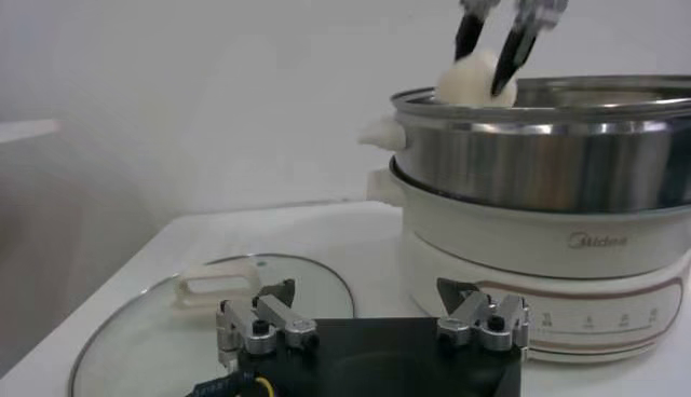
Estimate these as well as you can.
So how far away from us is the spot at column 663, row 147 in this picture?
0.223 meters
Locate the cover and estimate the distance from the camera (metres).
column 140, row 346, 0.363 meters
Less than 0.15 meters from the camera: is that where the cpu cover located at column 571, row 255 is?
No cpu cover in view, so I can't say.
